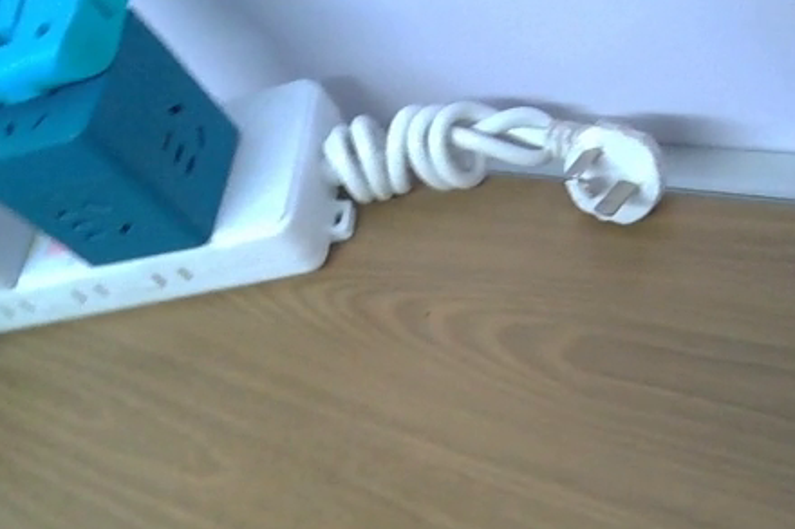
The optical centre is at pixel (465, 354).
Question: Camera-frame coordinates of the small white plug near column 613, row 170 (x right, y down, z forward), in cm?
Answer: (4.6, -5.8, 22.2)

